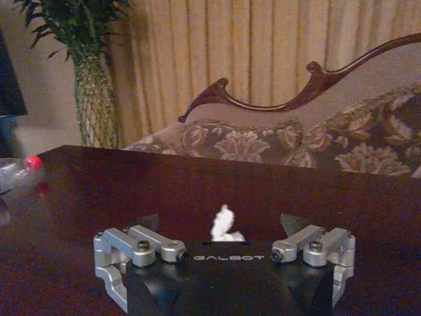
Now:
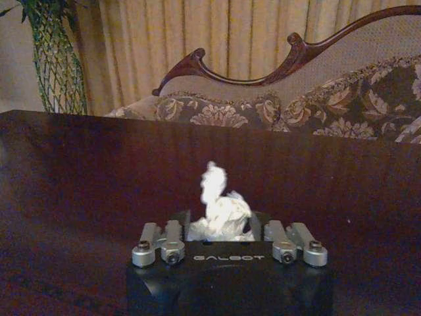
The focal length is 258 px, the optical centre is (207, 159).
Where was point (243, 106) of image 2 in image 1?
[265, 132]
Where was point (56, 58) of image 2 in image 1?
[93, 90]
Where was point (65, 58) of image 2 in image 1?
[100, 90]
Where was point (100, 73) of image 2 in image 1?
[130, 101]
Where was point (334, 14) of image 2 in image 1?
[353, 41]
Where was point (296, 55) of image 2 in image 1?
[316, 82]
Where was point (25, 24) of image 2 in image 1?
[69, 62]
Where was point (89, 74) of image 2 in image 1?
[121, 102]
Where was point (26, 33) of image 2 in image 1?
[68, 68]
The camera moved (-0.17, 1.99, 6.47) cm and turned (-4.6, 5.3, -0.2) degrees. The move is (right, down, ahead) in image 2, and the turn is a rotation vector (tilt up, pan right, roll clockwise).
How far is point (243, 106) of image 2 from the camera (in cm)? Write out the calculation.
In image 1: (265, 132)
Lens distortion: small
With the camera's turn undone = (265, 132) rotated by (4.6, -5.3, 0.2) degrees = (241, 112)
Parallax in y = 112 − 106 = 6 px, too small to triangulate
Estimated depth ≈ 142.4 cm
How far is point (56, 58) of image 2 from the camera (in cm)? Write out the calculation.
In image 1: (93, 90)
Lens distortion: small
With the camera's turn undone = (93, 90) rotated by (4.6, -5.3, 0.2) degrees = (60, 63)
Parallax in y = 63 − 58 = 5 px, too small to triangulate
Estimated depth ≈ 178.8 cm
